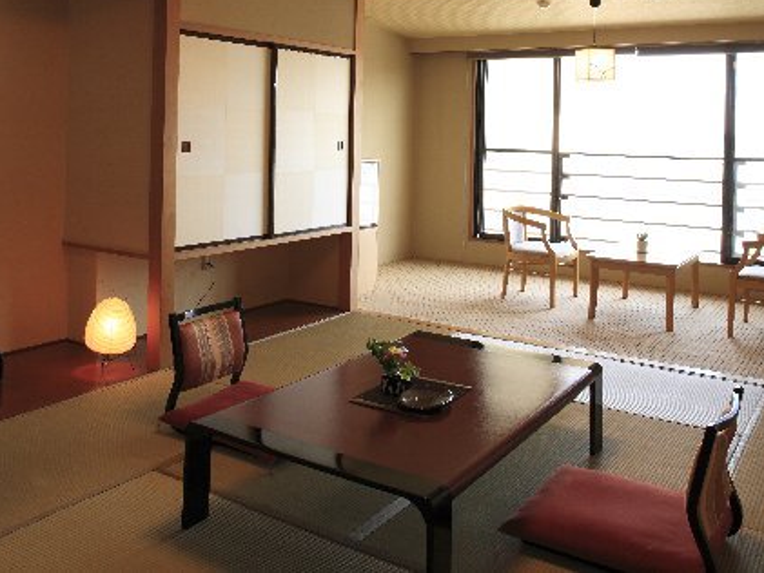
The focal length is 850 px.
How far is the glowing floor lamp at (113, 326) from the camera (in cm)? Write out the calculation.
Edges: (110, 297), (110, 356)
Actual span ≈ 32.8 cm
Apparent span = 356 − 297 = 59 px
Depth = focal length × actual span / apparent span = 850 × 32.8 / 59 = 472.5 cm
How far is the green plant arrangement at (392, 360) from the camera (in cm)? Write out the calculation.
Edges: (382, 339), (407, 381)
Actual span ≈ 18.3 cm
Apparent span = √((407 − 382)² + (381 − 339)²) = 49 px
Depth = focal length × actual span / apparent span = 850 × 18.3 / 49 = 317.4 cm
